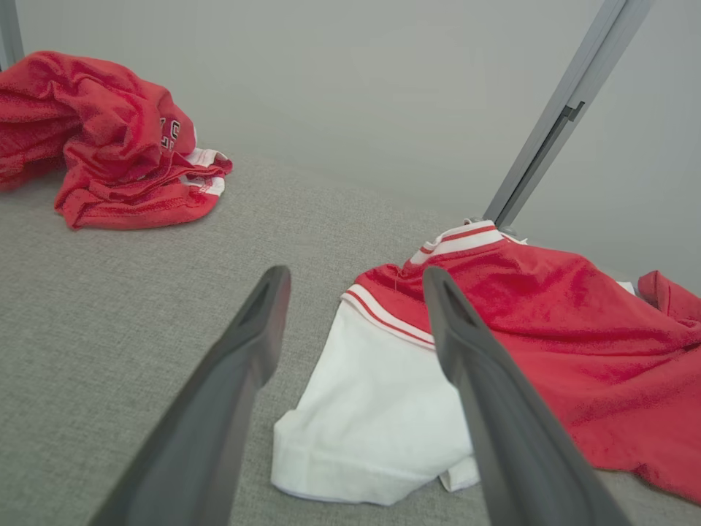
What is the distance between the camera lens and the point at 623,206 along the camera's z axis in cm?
66.0

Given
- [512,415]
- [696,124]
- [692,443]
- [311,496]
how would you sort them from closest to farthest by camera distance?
[512,415]
[311,496]
[692,443]
[696,124]

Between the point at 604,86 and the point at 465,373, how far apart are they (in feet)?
2.29

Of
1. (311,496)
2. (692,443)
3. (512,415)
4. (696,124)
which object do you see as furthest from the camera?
(696,124)

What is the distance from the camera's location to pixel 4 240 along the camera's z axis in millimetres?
232

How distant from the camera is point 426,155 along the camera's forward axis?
2.199 feet

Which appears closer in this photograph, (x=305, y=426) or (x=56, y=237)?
(x=305, y=426)

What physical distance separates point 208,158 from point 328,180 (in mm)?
131

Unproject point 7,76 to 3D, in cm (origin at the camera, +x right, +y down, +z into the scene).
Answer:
(-21.6, -11.7, 21.7)

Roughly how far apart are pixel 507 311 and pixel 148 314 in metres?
0.24

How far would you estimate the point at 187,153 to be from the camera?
34.0cm

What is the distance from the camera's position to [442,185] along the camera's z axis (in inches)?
27.55

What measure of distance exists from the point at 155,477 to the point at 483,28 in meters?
0.67

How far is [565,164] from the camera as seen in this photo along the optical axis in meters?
0.64

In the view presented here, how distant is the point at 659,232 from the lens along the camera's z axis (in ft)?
2.21

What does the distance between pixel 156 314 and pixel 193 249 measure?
62 mm

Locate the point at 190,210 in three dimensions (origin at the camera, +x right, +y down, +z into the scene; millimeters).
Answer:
(-125, -41, 281)

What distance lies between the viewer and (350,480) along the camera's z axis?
0.531ft

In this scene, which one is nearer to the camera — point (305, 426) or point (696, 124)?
point (305, 426)

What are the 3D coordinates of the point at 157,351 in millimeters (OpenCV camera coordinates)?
(-105, 48, 198)

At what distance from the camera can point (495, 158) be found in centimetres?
64.8

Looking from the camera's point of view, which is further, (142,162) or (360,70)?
(360,70)

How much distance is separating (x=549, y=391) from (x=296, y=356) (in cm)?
15.4
